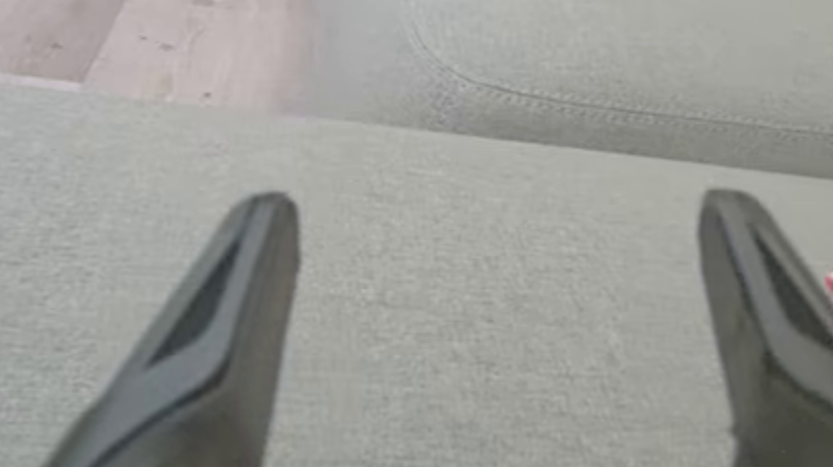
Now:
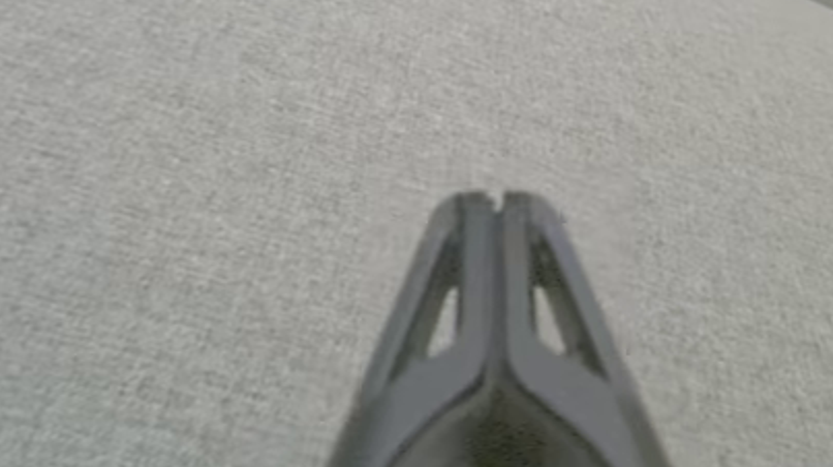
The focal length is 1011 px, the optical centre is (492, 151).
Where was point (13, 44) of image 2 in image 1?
out of view
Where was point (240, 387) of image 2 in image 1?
out of view
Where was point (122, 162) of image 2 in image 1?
out of view
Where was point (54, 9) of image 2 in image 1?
out of view
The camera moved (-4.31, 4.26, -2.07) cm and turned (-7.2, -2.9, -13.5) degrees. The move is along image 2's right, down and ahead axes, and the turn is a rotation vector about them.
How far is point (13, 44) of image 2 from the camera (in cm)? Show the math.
In image 1: out of view, so can't triangulate
Depth by eye ≈ 21.7 cm
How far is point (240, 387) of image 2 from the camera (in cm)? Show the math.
In image 1: out of view, so can't triangulate
Depth by eye ≈ 17.3 cm
